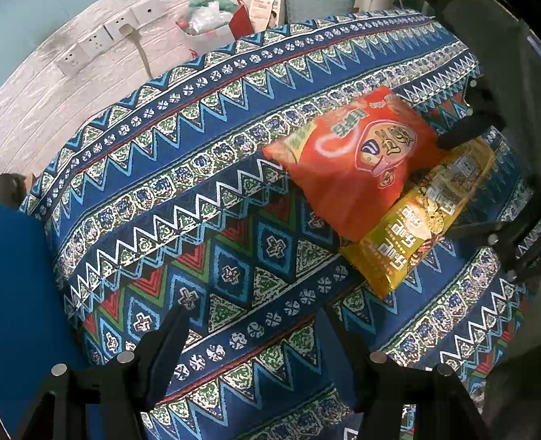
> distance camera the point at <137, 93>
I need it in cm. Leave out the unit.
18.8
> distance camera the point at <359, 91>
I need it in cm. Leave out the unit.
21.2
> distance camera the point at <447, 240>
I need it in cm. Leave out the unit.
16.4
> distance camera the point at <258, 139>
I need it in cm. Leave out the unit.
19.3
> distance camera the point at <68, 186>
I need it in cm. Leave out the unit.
16.8
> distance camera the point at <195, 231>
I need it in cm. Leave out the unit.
16.6
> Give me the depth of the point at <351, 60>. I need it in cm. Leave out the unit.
21.6
